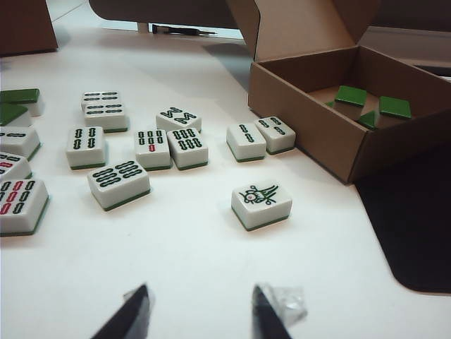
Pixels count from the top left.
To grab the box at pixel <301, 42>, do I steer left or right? Right
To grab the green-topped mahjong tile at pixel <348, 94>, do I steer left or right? Right
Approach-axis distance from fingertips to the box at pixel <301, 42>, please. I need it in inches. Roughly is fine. ~17in
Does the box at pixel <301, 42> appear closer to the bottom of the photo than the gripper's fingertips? No
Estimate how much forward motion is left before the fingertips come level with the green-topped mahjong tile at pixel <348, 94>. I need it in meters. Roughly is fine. ~0.31m
